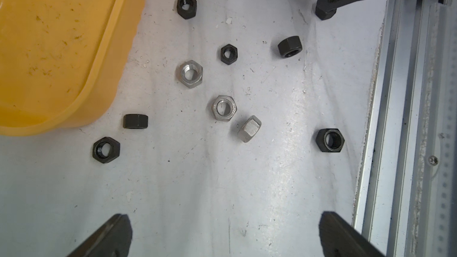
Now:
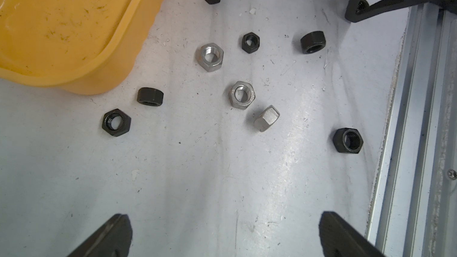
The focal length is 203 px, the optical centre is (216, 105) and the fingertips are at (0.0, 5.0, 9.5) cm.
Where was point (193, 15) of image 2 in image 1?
[170, 32]
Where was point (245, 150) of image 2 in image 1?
[232, 161]
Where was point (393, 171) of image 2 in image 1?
[376, 163]
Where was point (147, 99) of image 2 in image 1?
[132, 125]
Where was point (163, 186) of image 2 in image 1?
[157, 204]
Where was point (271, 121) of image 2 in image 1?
[252, 132]
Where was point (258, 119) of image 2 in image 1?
[241, 131]
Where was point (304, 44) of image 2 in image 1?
[282, 50]
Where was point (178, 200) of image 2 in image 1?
[172, 215]
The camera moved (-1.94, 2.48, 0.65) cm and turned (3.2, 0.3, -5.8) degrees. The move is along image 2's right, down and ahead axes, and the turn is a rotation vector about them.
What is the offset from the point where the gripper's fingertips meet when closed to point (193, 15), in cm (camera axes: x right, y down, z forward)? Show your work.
Same point in image 1: (170, 32)
Lens distortion: small
Corrected for the turn = (170, 32) rotated by (-3.2, -0.3, 5.8) degrees = (177, 40)
Disparity in y = 40 − 15 = 25 px
Pixels from centre = 40 − 105 = -65 px
Depth = (focal length × move down − pixels from centre × move ahead) / disparity = (203 × 2.48 − (-65) × 0.65) / 25 = (503.44 − (-42.25)) / 25 = 545.69 / 25 = 21.8 cm
Right of the camera ≈ -2.4 cm
Down from the camera ≈ -9.1 cm
Offset = (right, down, depth) − fingertips = (-2.4, -9.1, 21.8) − (0.0, 5.0, 9.5) = (-2.4, -14.1, 12.3) cm
If I closed now, would that point be between the fingertips? no
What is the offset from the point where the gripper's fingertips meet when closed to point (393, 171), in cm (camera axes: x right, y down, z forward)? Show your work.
Same point in image 1: (376, 163)
Lens distortion: small
Corrected for the turn = (376, 163) rotated by (-3.2, -0.3, 5.8) degrees = (370, 191)
Disparity in x = 370 − 393 = -23 px
Pixels from centre = 370 − 216 = 154 px
Depth = (focal length × move right − pixels from centre × move ahead) / disparity = (203 × (-1.94) − 154 × 0.65) / (-23) = (-393.82 − 100.1) / (-23) = -493.92 / (-23) = 21.5 cm
Right of the camera ≈ 18.7 cm
Down from the camera ≈ 6.7 cm
Offset = (right, down, depth) − fingertips = (18.7, 6.7, 21.5) − (0.0, 5.0, 9.5) = (18.7, 1.7, 12.0) cm
If I closed now, would that point be between the fingertips? no
